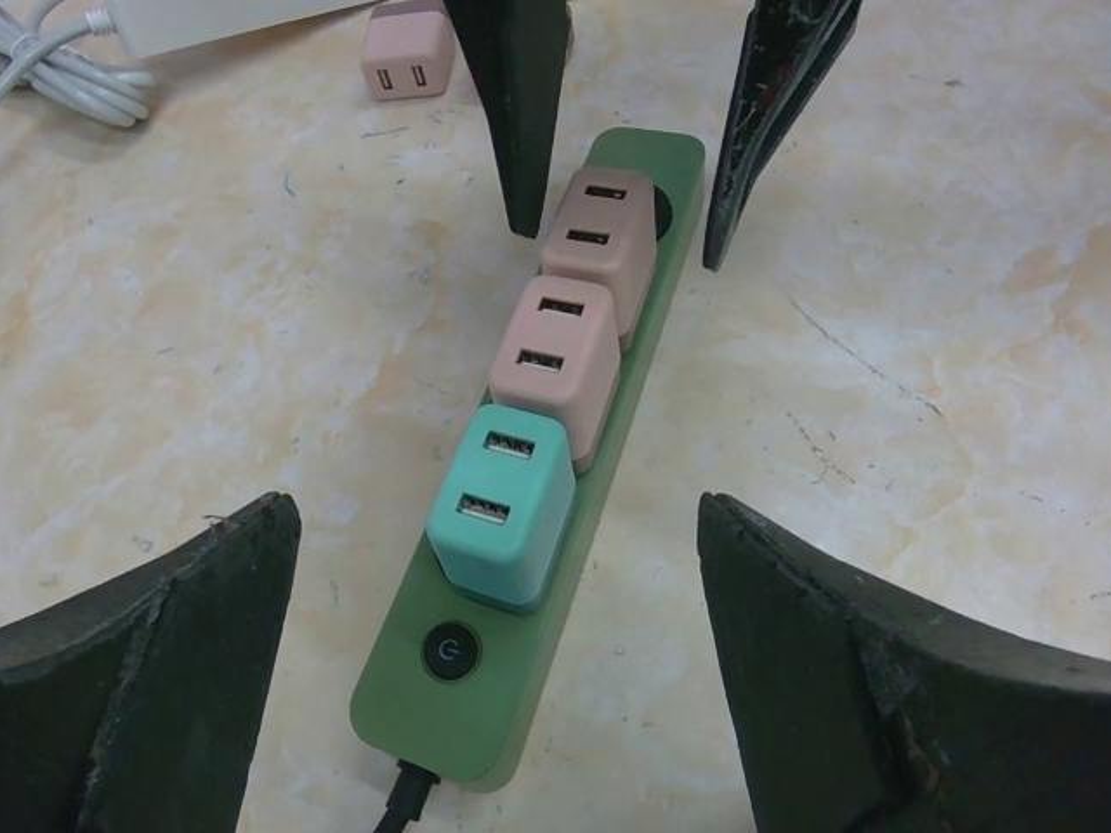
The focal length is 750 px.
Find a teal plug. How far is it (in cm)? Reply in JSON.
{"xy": [500, 511], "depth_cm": 18.1}
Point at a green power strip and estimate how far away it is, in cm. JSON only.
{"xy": [453, 724], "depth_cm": 20.1}
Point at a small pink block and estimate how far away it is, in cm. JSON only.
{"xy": [408, 35], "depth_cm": 37.2}
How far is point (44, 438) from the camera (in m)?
0.316
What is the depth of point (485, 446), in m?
0.188
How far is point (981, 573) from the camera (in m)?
0.224
